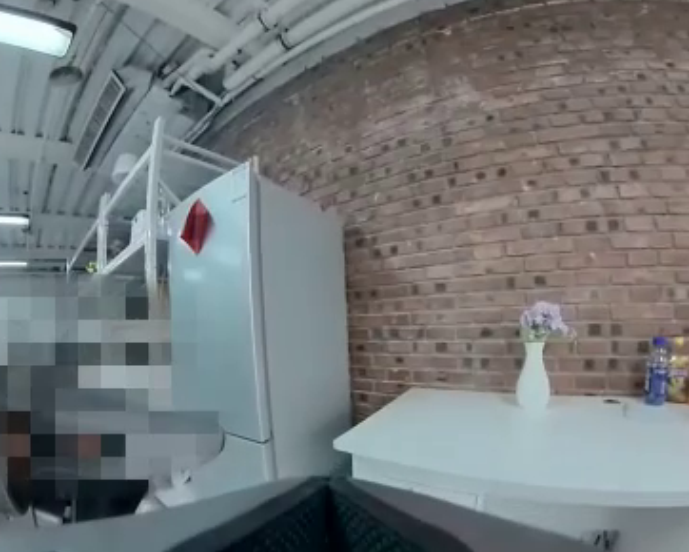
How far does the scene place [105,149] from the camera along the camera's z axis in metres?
2.11

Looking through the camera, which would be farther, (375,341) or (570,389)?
(375,341)

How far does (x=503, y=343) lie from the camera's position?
0.95 meters

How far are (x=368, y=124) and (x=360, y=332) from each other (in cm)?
98.5

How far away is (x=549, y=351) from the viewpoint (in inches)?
33.91

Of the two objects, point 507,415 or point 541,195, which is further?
point 541,195

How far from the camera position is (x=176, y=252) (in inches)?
40.34

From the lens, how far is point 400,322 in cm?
117.2

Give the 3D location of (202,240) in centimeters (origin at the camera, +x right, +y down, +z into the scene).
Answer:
(-47.4, -13.2, 92.2)

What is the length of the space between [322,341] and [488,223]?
762mm

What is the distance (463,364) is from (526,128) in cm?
93.4

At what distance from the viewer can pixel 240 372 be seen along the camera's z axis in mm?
781

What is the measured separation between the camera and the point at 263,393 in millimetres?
764

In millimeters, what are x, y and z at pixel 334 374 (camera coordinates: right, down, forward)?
(-41, 391, 1101)

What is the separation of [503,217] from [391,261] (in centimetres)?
47.2

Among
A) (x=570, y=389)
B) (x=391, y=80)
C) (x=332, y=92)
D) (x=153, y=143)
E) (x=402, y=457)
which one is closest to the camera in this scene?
(x=402, y=457)

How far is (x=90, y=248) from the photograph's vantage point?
2.26 meters

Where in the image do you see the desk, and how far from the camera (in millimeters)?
(583,436), 499 millimeters
